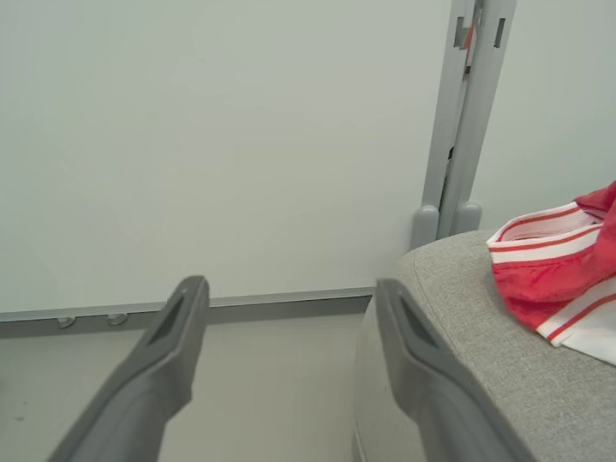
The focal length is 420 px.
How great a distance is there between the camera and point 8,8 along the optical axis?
0.477 metres

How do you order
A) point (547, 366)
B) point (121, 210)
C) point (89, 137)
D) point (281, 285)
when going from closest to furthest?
point (547, 366)
point (89, 137)
point (121, 210)
point (281, 285)

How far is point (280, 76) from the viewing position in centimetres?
56.2

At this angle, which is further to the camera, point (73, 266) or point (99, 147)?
point (73, 266)

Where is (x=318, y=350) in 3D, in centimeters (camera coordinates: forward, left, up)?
(72.8, -1.8, -21.0)

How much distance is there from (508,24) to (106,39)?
51.0 cm

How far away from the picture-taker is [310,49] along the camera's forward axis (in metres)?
0.551

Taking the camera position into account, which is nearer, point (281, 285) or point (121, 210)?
point (121, 210)

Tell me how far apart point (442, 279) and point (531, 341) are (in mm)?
92

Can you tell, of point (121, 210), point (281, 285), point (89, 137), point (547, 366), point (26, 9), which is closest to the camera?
point (547, 366)

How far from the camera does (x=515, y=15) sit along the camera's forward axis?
22.12 inches

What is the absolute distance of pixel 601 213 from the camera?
1.137ft

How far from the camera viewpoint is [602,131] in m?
0.655

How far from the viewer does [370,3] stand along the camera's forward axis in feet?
1.752

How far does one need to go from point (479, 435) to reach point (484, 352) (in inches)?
9.76

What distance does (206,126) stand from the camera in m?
0.581

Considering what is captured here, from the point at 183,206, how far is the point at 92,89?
0.200m

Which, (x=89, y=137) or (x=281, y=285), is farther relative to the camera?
(x=281, y=285)

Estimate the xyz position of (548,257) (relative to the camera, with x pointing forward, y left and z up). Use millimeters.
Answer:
(300, -166, -19)

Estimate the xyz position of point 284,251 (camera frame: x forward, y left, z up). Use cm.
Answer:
(69.9, 3.9, -3.5)

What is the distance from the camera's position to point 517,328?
0.295m

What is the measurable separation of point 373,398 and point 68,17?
55.3 cm

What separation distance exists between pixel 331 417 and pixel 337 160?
38.2cm
